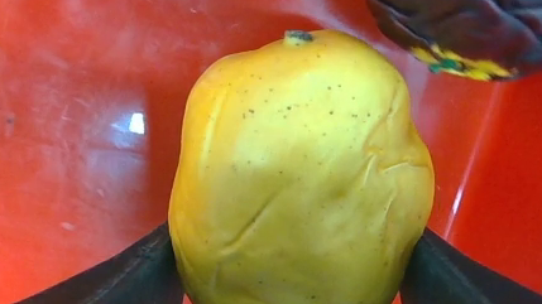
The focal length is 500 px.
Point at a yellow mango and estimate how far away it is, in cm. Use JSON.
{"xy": [297, 192], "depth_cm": 10.0}
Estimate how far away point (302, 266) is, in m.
0.106
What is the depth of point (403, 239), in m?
0.114
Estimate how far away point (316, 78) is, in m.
0.099
